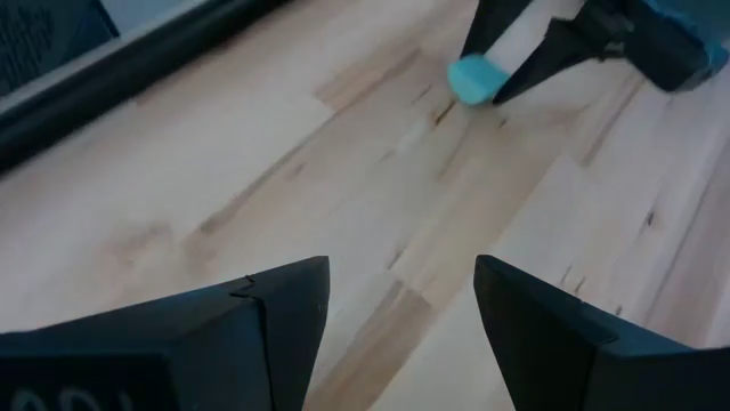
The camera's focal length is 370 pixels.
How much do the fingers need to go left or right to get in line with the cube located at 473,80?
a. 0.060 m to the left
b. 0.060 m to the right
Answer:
b. 0.060 m to the right
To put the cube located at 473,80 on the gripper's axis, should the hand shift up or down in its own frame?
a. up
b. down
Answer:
a. up
